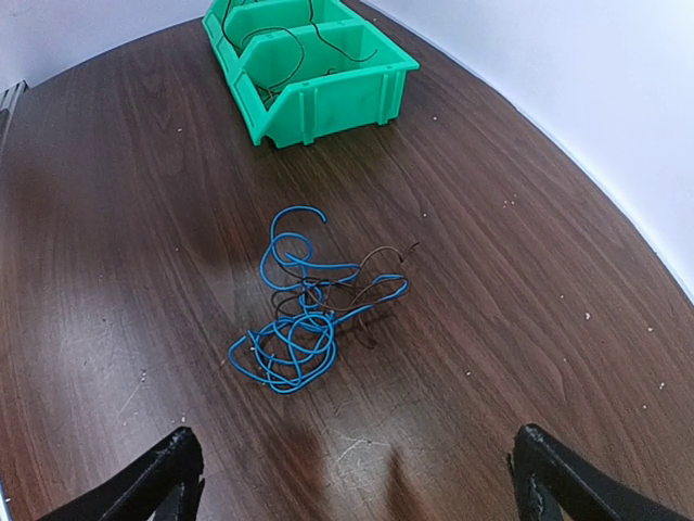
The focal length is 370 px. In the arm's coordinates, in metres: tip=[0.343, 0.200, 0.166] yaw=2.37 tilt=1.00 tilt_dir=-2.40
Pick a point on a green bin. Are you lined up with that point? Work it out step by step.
Green bin: pixel (268, 42)
Spot straight below the gripper: (340, 466)
Error right in the picture: about -0.087 m
Error up in the picture: about 0.393 m
Picture right, in the arm's axes = (cos(yaw), sin(yaw)) = (cos(2.37), sin(2.37)) = (-0.717, 0.697)
Picture up, in the arm's axes = (-sin(yaw), cos(yaw)) = (-0.697, -0.717)
Move = error right * picture right + error up * picture up = -0.087 * (-0.717, 0.697) + 0.393 * (-0.697, -0.717) = (-0.212, -0.342) m
Target = tip + move = (0.343, 0.200) + (-0.212, -0.342) = (0.131, -0.142) m
Length of the move = sqrt((-0.212)^2 + (-0.342)^2) = 0.402 m
Lined up (within 0.02 m)? 0.402 >= 0.02, so no
